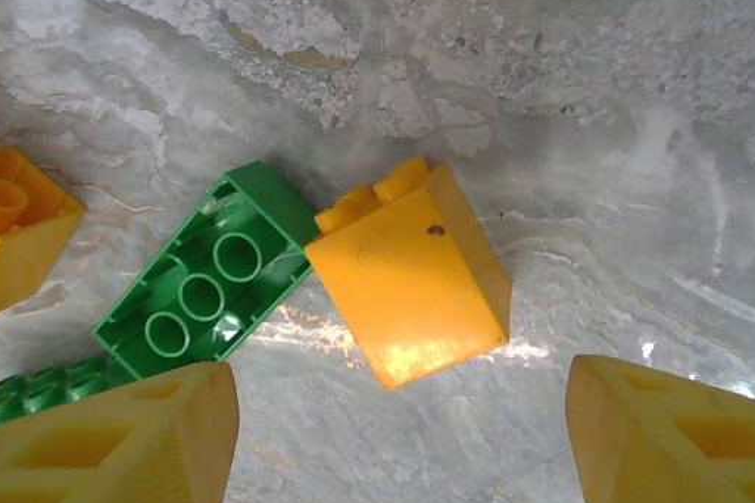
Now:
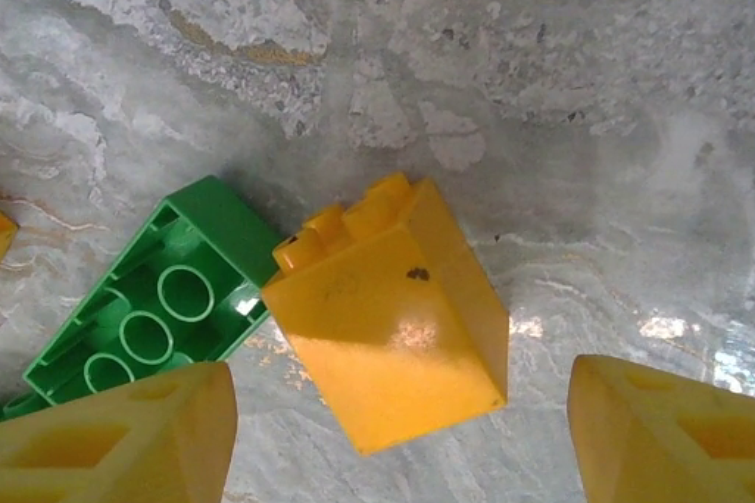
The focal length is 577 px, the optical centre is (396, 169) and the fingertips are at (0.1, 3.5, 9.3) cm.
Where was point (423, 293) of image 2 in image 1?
[440, 246]
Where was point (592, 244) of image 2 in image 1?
[582, 220]
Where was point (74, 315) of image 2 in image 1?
[138, 280]
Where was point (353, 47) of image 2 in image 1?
[381, 53]
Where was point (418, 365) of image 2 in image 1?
[436, 309]
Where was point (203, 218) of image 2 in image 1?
[255, 191]
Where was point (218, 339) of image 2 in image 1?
[259, 302]
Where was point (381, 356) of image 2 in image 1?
[405, 302]
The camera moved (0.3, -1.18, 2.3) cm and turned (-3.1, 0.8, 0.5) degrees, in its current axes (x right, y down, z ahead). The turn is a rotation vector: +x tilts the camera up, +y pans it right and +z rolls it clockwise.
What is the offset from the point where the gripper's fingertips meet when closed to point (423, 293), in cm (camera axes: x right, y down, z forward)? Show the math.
In image 1: (440, 246)
Lens distortion: small
Without the rotation = (440, 246) rotated by (3.1, -0.8, -0.5) degrees = (432, 214)
Parallax in y = 214 - 293 = -79 px
Pixels from centre = 214 - 169 = 45 px
Depth = (focal length * move down - pixels from centre * move ahead) / parallax = (577 * (-1.18) - 45 * 2.3) / (-79) = (-680.86 - 103.5) / (-79) = -784.36 / (-79) = 9.9 cm
Right of the camera = (x - centre x) * depth / focal length = (423 - 396) * 9.9 / 577 = 0.5 cm
Down from the camera = (y - centre y) * depth / focal length = (293 - 169) * 9.9 / 577 = 2.1 cm
Offset = (right, down, depth) - fingertips = (0.5, 2.1, 9.9) - (0.1, 3.5, 9.3) = (0.4, -1.4, 0.6) cm
Would closing now pinch that exact spot? maybe
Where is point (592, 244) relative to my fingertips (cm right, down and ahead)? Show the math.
In image 1: (582, 220)
Lens distortion: small
Without the rotation = (582, 220) rotated by (3.1, -0.8, -0.5) degrees = (573, 187)
Parallax in y = 187 - 244 = -57 px
Pixels from centre = 187 - 169 = 18 px
Depth = (focal length * move down - pixels from centre * move ahead) / parallax = (577 * (-1.18) - 18 * 2.3) / (-57) = (-680.86 - 41.4) / (-57) = -722.26 / (-57) = 12.7 cm
Right of the camera = (x - centre x) * depth / focal length = (592 - 396) * 12.7 / 577 = 4.3 cm
Down from the camera = (y - centre y) * depth / focal length = (244 - 169) * 12.7 / 577 = 1.7 cm
Offset = (right, down, depth) - fingertips = (4.3, 1.7, 12.7) - (0.1, 3.5, 9.3) = (4.2, -1.8, 3.4) cm
Would closing now pinch that exact spot? no
